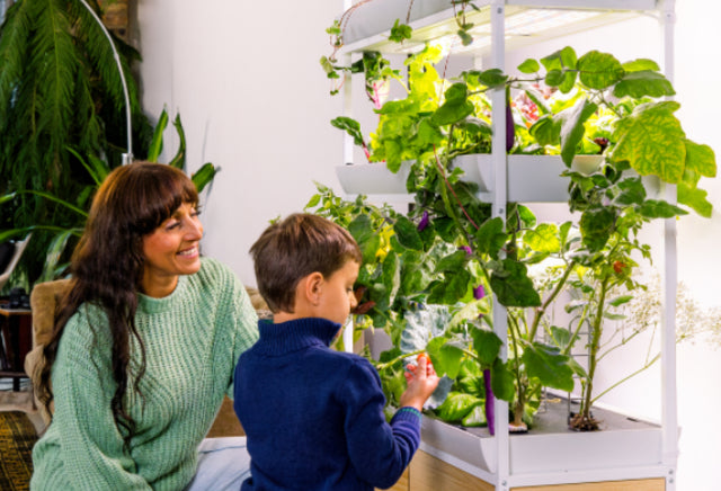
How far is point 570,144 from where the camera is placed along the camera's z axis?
1.24 meters

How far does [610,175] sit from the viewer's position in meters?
1.35

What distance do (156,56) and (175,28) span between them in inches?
19.5

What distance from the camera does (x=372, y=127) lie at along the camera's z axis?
8.53 feet

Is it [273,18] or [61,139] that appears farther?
[61,139]

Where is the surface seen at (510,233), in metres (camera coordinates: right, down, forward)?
(0.25, -0.02, 1.51)

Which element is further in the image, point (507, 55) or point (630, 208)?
point (507, 55)

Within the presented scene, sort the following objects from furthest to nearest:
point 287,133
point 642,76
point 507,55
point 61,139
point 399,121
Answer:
point 61,139 > point 287,133 > point 507,55 > point 399,121 > point 642,76

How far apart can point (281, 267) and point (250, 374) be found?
174 mm

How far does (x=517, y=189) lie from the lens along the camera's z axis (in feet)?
4.45

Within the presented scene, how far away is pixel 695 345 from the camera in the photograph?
1.64 m

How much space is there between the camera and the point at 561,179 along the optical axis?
137 centimetres

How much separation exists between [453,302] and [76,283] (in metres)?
0.67

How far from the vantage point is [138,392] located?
5.00 ft

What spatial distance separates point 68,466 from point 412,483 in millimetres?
587

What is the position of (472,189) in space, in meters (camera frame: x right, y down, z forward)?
(0.17, -0.08, 1.38)

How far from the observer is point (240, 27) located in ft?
12.7

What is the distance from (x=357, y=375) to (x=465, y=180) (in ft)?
1.17

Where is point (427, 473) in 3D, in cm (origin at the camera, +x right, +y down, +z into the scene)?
(11, 39, 154)

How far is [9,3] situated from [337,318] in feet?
18.7

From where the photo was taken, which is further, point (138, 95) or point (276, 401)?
point (138, 95)

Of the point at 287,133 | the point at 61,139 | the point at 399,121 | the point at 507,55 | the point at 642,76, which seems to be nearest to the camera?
the point at 642,76

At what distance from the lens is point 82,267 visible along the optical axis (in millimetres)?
1548
